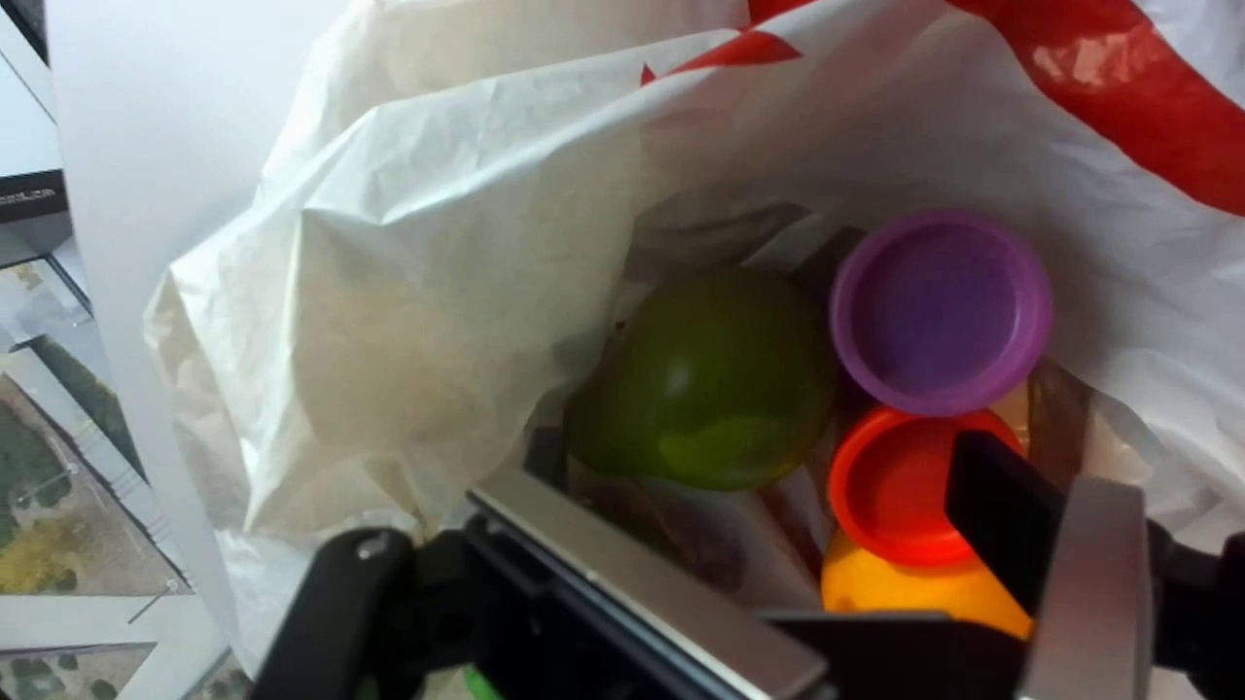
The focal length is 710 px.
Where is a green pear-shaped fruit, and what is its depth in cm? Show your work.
Position in the image: (710, 379)
Edge pixels: (598, 363), (835, 391)
Apparent size = sqrt((835 - 598)^2 + (391 - 363)^2) = 239 px
Real size: about 6.5 cm
Distance from the camera = focal length * real size / apparent size = 710 * 6.5 / 239 = 19.3 cm
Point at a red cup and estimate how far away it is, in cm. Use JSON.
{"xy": [890, 486], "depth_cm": 19.8}
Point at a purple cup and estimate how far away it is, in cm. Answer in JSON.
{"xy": [942, 311], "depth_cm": 17.3}
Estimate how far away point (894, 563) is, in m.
0.198
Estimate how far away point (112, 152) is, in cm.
25.7
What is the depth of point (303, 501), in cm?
15.0
